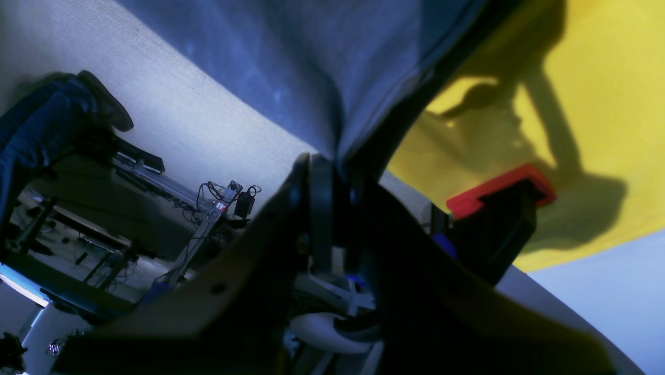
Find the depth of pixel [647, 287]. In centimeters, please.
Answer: Approximately 20.5 cm.
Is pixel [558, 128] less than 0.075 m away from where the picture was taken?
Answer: Nope
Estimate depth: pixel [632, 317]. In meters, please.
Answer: Pixel [632, 317] sits about 0.242 m away.
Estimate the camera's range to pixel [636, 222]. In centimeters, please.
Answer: 16.1 cm from the camera.
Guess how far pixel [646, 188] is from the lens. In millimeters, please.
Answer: It's roughly 142 mm from the lens.
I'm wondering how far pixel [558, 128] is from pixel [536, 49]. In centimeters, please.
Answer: Approximately 4.2 cm.
